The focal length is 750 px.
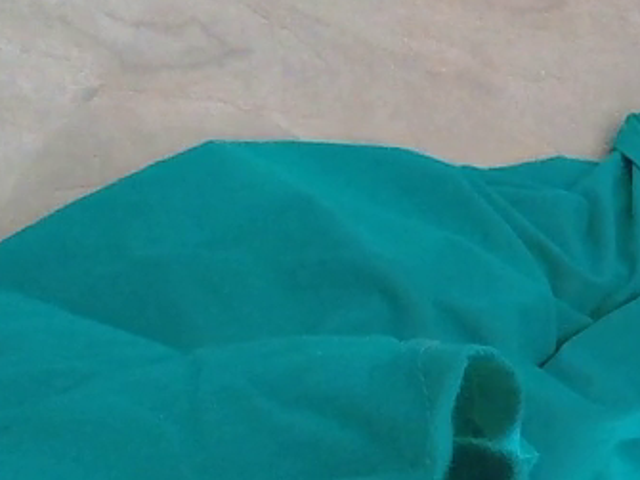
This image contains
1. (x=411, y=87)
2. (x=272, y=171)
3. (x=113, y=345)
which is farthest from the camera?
(x=411, y=87)

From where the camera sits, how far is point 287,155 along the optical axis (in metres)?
0.340

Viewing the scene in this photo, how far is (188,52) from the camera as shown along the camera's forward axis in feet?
1.264

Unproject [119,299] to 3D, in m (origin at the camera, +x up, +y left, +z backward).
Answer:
(-0.022, 0.073, -0.283)

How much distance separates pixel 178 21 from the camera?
0.392 m

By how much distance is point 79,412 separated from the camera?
234 millimetres

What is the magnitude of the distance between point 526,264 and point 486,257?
27 millimetres

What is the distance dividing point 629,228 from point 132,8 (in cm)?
28.3

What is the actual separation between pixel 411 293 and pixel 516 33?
0.232m

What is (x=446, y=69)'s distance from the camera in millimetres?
435

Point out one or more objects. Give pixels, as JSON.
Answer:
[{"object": "t-shirt", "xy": [455, 471]}]

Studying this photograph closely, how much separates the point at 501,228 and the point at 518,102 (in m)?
0.117

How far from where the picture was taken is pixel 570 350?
0.345m

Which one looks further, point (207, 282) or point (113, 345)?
point (207, 282)

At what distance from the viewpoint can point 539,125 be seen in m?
0.441

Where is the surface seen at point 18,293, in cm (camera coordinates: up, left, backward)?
(-1.9, 10.5, -27.1)

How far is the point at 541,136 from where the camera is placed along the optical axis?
1.432 ft

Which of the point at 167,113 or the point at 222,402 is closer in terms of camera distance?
the point at 222,402
